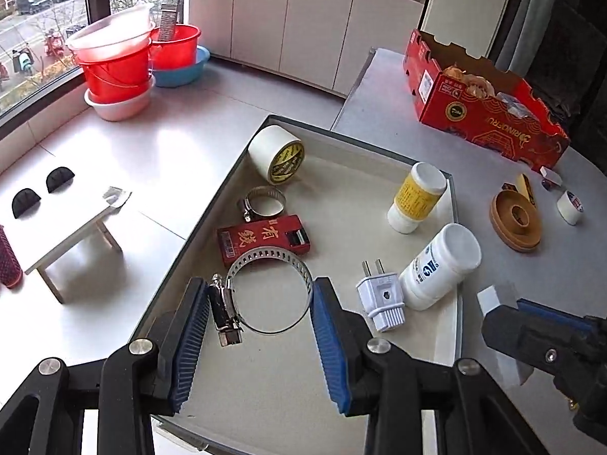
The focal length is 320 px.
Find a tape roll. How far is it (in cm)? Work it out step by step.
Position in the image: (276, 155)
Opposite edges: (257, 171), (293, 135)
Size in the image = √((293 - 257)² + (171 - 135)²) = 51 px
Actual size ≈ 4.5 cm
Distance = focal length × actual size / size in the image = 320 × 4.5 / 51 = 28.2 cm
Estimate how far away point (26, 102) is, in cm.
102.6
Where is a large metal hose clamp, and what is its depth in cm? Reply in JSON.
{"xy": [225, 313], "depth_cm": 11.7}
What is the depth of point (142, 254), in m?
0.843
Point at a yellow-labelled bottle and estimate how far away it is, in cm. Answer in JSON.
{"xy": [418, 196], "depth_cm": 23.3}
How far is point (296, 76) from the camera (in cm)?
143.3
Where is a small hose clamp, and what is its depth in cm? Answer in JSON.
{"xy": [264, 202], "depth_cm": 28.1}
